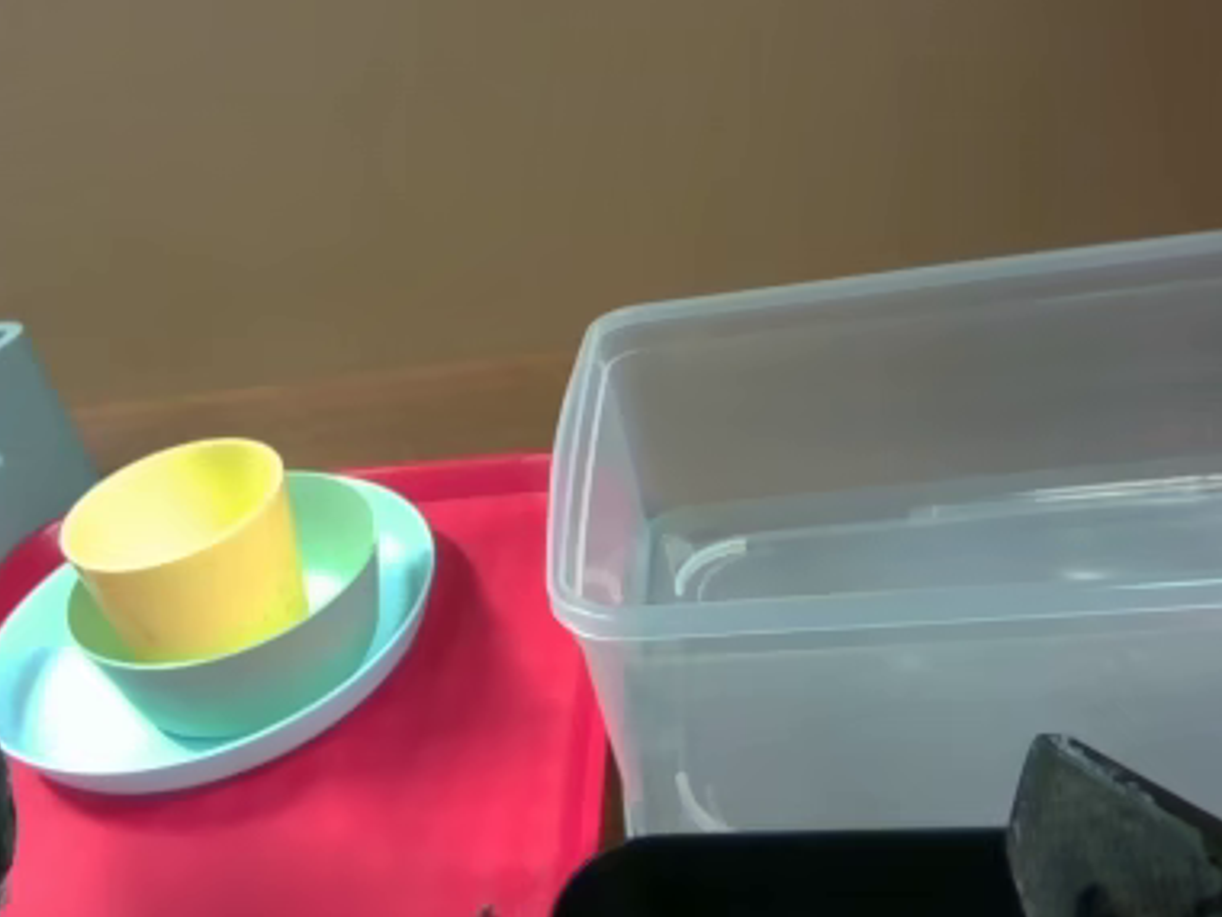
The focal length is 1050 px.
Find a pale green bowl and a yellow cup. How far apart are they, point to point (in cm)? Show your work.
Pale green bowl: pixel (233, 693), depth ~ 34.6 cm
Yellow cup: pixel (181, 548), depth ~ 34.9 cm
Offset in the image plane ~ 5.1 cm
Depth offset = 34.9 - 34.6 = 0.3 cm
Total distance = sqrt(offset in the image plane**2 + depth offset**2) = sqrt(5.1**2 + 0.3**2) = 5.1 cm
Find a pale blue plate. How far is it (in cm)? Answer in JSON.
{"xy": [65, 725], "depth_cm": 38.9}
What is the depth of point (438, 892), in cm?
30.0
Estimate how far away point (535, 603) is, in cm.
41.2
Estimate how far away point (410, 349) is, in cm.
65.4
